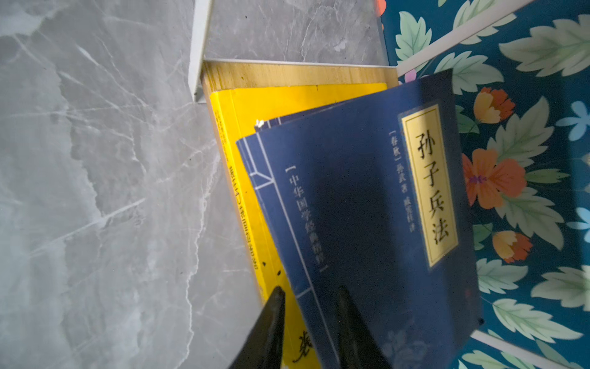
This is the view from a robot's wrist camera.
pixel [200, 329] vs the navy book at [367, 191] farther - pixel [200, 329]
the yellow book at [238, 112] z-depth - 11.6 cm
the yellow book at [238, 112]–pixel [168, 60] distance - 7.4 cm
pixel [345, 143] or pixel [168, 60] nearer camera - pixel [345, 143]
